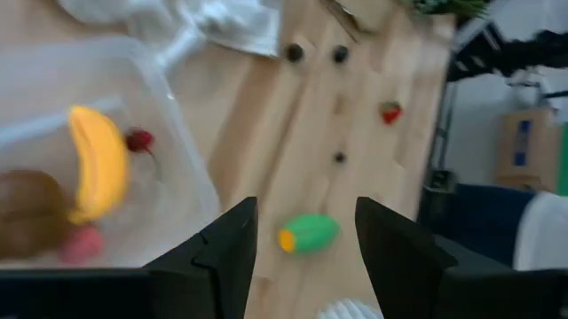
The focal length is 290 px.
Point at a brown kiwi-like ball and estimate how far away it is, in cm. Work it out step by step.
Location: (36, 227)
Edges: (36, 171), (36, 254)
Size in pixels = 254 − 171 = 83 px
Real size ≈ 6.1 cm
Distance = focal length × real size / size in pixels = 290 × 6.1 / 83 = 21.3 cm
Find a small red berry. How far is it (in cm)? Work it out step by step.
Location: (138, 137)
Edges: (126, 140), (153, 140)
Size in pixels = 153 − 126 = 27 px
Real size ≈ 2.4 cm
Distance = focal length × real size / size in pixels = 290 × 2.4 / 27 = 25.8 cm
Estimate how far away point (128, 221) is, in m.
0.28
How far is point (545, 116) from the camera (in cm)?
299.8
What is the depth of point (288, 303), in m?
0.40
